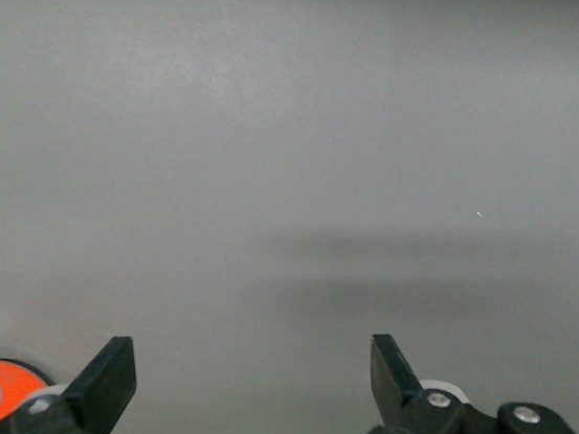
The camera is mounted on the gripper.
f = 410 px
nearer the camera? the surface at (57, 135) or the surface at (99, 379)
A) the surface at (99, 379) B) the surface at (57, 135)

A

Which is nearer in depth, the surface at (104, 426) or the surface at (79, 28)?
A) the surface at (104, 426) B) the surface at (79, 28)

A

The surface at (204, 106) — depth?
A) 52 cm B) 109 cm C) 226 cm D) 471 cm

A

The surface at (356, 14) is how far from the camera?
A) 32 cm B) 50 cm C) 79 cm D) 125 cm

B

Work out how far the surface at (163, 248) is from the camera's viewpoint.
A) 525 cm B) 118 cm C) 249 cm D) 56 cm

D

